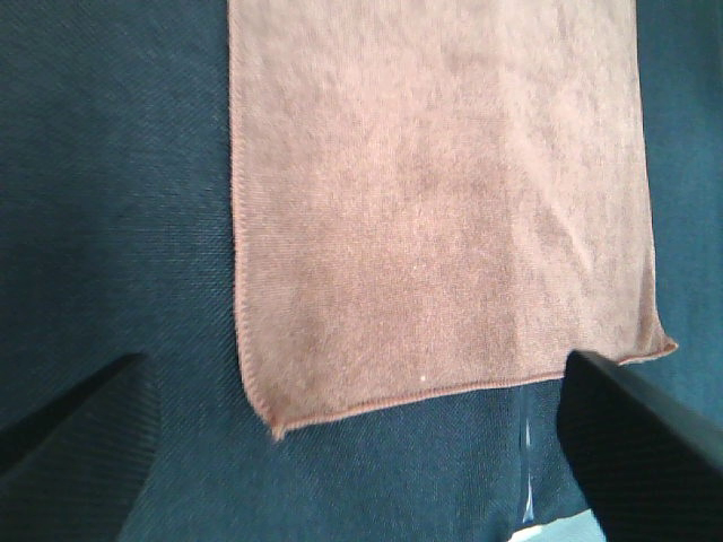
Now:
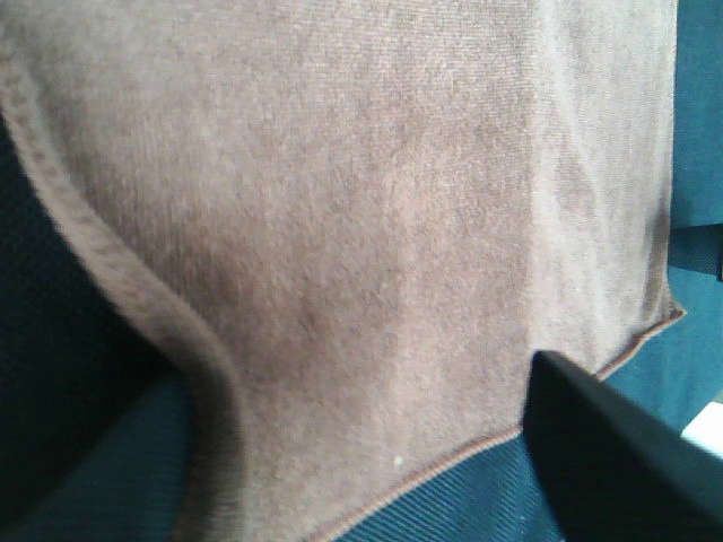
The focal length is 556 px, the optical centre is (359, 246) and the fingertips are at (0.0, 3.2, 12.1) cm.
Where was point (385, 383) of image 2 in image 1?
[413, 326]
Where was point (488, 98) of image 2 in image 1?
[478, 167]
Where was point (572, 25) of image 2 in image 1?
[544, 129]
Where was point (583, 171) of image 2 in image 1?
[558, 219]
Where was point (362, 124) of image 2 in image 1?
[400, 176]
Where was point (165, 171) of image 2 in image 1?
[299, 186]
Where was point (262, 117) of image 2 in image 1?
[346, 167]
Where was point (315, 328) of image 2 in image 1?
[366, 279]
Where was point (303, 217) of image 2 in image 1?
[364, 219]
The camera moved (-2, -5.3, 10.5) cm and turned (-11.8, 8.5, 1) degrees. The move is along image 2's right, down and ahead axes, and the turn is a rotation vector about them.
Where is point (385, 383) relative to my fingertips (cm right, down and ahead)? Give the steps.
Same point in image 1: (413, 326)
Lens distortion: small
With the camera's turn undone = (413, 326) rotated by (11.8, -8.5, -1) degrees = (330, 210)
Shift in y = 210 - 383 = -173 px
Pixels from centre = 210 - 246 = -36 px
Depth = (focal length * move down - pixels from centre * move ahead) / shift = (556 * (-5.3) - (-36) * 10.5) / (-173) = (-2946.8 - (-378)) / (-173) = -2568.8 / (-173) = 14.8 cm
Right of the camera = (x - centre x) * depth / focal length = (385 - 359) * 14.8 / 556 = 0.7 cm
Down from the camera = (y - centre y) * depth / focal length = (383 - 246) * 14.8 / 556 = 3.6 cm
From the fingertips = (right, down, depth) - fingertips = (0.7, 3.6, 14.8) - (0.0, 3.2, 12.1) = (0.7, 0.4, 2.7) cm
If I closed now, would that point be between the fingertips? no
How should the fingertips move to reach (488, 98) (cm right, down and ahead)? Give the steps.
Same point in image 1: (478, 167)
Lens distortion: small
With the camera's turn undone = (478, 167) rotated by (11.8, -8.5, -1) degrees = (395, 46)
Shift in x = 395 - 488 = -93 px
Pixels from centre = 395 - 359 = 36 px
Depth = (focal length * move right - pixels from centre * move ahead) / shift = (556 * (-2) - 36 * 10.5) / (-93) = (-1112 - 378) / (-93) = -1490 / (-93) = 16.0 cm
Right of the camera = (x - centre x) * depth / focal length = (488 - 359) * 16.0 / 556 = 3.7 cm
Down from the camera = (y - centre y) * depth / focal length = (98 - 246) * 16.0 / 556 = -4.3 cm
From the fingertips = (right, down, depth) - fingertips = (3.7, -4.3, 16.0) - (0.0, 3.2, 12.1) = (3.7, -7.5, 3.9) cm
If I closed now, would that point be between the fingertips? no
